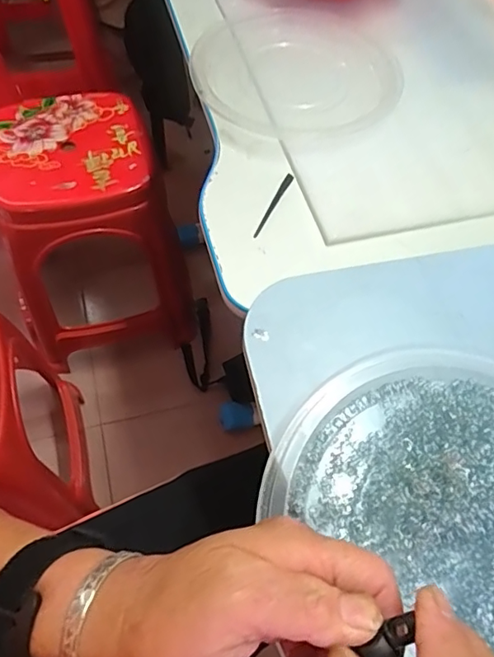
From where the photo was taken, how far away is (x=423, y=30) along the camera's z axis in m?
0.644

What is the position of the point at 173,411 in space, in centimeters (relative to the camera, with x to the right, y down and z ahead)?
(-15.3, 17.3, 109.4)

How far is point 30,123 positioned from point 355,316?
74.0cm

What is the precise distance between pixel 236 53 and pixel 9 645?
611 mm

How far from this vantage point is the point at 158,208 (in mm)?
875

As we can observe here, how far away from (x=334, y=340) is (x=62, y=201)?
596 mm

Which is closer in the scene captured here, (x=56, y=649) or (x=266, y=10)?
(x=56, y=649)

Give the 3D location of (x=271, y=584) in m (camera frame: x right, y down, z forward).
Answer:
(0.009, 0.092, 0.188)

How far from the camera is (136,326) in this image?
105.4 cm

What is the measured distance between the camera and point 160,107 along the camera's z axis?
4.272ft

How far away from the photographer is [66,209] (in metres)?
0.797

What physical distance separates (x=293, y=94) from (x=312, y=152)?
8.7 cm

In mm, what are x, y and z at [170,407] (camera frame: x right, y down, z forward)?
(-160, 165, 1098)

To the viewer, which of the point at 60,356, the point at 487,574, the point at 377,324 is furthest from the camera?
the point at 60,356

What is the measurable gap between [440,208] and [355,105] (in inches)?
6.02

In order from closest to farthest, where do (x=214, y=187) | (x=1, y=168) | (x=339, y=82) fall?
(x=214, y=187)
(x=339, y=82)
(x=1, y=168)

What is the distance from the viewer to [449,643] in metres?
0.176

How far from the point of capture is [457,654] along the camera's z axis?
0.174 meters

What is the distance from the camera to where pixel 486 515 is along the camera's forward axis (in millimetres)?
293

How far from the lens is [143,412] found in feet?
3.591

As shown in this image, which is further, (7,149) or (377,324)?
(7,149)

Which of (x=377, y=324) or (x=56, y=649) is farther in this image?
(x=377, y=324)

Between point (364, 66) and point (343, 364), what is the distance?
0.413m
